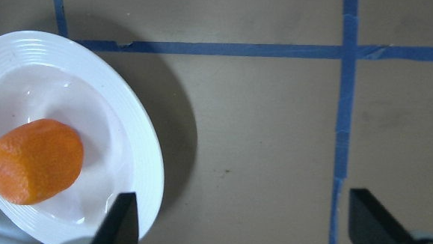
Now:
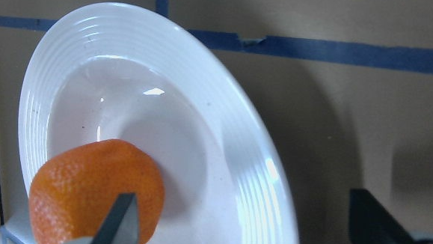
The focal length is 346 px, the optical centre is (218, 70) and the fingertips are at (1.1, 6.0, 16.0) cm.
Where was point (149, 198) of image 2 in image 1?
[73, 150]
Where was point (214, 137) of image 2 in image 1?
[110, 105]
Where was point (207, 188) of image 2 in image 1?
[111, 138]
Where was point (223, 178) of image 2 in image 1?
[120, 129]
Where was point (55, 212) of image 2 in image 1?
[13, 168]
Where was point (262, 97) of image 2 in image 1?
[135, 78]
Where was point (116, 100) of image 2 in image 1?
[37, 93]
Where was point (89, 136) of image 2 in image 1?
[20, 121]
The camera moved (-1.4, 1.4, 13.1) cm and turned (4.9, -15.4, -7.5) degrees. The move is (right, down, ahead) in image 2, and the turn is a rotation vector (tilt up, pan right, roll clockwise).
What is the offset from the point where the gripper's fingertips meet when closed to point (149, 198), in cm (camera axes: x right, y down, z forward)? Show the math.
Same point in image 1: (73, 150)
Lens distortion: small
Without the rotation = (73, 150) rotated by (-4.9, 15.4, 7.5) degrees = (161, 162)
Shift in y = 162 − 198 = -36 px
Pixels from centre = 162 − 70 = 92 px
Depth = (focal length × move down − pixels from centre × move ahead) ÷ shift = (346 × 1.4 − 92 × 13.1) ÷ (-36) = (484.4 − 1205.2) ÷ (-36) = -720.8 ÷ (-36) = 20.0 cm
Right of the camera = (x − centre x) × depth ÷ focal length = (149 − 218) × 20.0 ÷ 346 = -4.0 cm
Down from the camera = (y − centre y) × depth ÷ focal length = (198 − 70) × 20.0 ÷ 346 = 7.4 cm
From the fingertips = (right, down, depth) − fingertips = (-4.0, 7.4, 20.0) − (1.1, 6.0, 16.0) = (-5.1, 1.4, 4.0) cm
Is that point where the fingertips would close? no
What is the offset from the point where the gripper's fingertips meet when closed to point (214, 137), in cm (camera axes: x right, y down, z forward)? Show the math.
Same point in image 1: (110, 105)
Lens distortion: small
Without the rotation = (110, 105) rotated by (-4.9, 15.4, 7.5) degrees = (200, 125)
Shift in x = 200 − 214 = -14 px
Pixels from centre = 200 − 218 = -18 px
Depth = (focal length × move right − pixels from centre × move ahead) ÷ shift = (346 × (-1.4) − (-18) × 13.1) ÷ (-14) = (-484.4 − (-235.8)) ÷ (-14) = -248.6 ÷ (-14) = 17.8 cm
Right of the camera = (x − centre x) × depth ÷ focal length = (214 − 218) × 17.8 ÷ 346 = -0.2 cm
Down from the camera = (y − centre y) × depth ÷ focal length = (137 − 70) × 17.8 ÷ 346 = 3.4 cm
From the fingertips = (right, down, depth) − fingertips = (-0.2, 3.4, 17.8) − (1.1, 6.0, 16.0) = (-1.3, -2.6, 1.8) cm
Is that point where the fingertips would close? no
